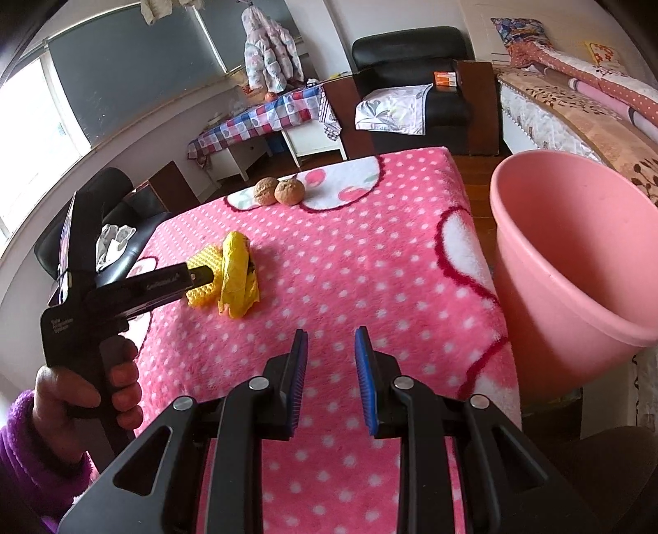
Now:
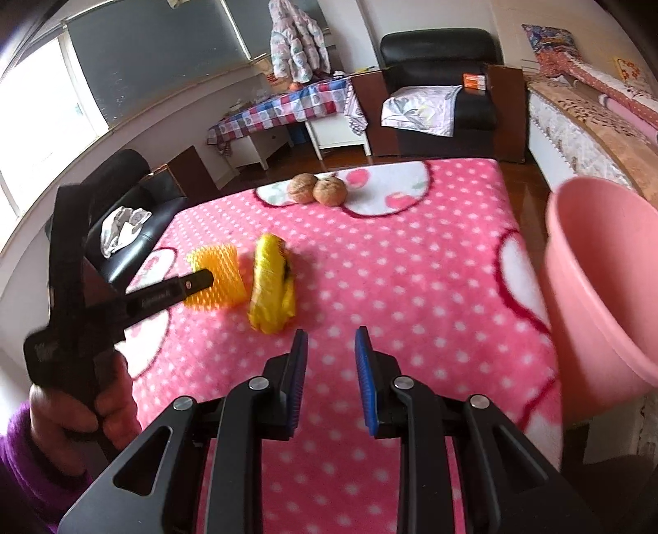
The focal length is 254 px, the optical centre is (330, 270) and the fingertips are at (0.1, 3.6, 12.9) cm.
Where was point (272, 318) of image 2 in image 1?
[237, 307]
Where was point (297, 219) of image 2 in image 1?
[261, 219]
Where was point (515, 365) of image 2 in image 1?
[457, 329]
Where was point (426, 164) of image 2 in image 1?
[378, 158]
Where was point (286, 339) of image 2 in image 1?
[247, 323]
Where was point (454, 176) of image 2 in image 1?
[404, 166]
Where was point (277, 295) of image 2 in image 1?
[243, 287]
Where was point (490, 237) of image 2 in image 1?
[434, 216]
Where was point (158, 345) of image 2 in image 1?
[141, 341]
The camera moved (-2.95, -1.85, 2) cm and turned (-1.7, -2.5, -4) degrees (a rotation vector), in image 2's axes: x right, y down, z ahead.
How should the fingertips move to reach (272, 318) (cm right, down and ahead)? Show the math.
In image 1: (237, 307)
Lens distortion: too large to triangulate
Depth ≈ 18.3 cm
Right of the camera ≈ -4.3 cm
Down from the camera ≈ 3.6 cm
From the fingertips = (right, down, depth) - fingertips = (-4.3, 3.6, 18.3) - (0.1, 3.6, 12.9) = (-4.4, 0.0, 5.4) cm
If I closed now, would that point be between the fingertips? no
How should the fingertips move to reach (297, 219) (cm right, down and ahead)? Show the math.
In image 1: (261, 219)
Lens distortion: too large to triangulate
Depth ≈ 28.4 cm
Right of the camera = (x - centre x) × depth / focal length = (297 - 330) × 28.4 / 254 = -3.7 cm
Down from the camera = (y - centre y) × depth / focal length = (219 - 270) × 28.4 / 254 = -5.7 cm
From the fingertips = (right, down, depth) - fingertips = (-3.7, -5.7, 28.4) - (0.1, 3.6, 12.9) = (-3.8, -9.3, 15.5) cm
If I closed now, would that point be between the fingertips? no
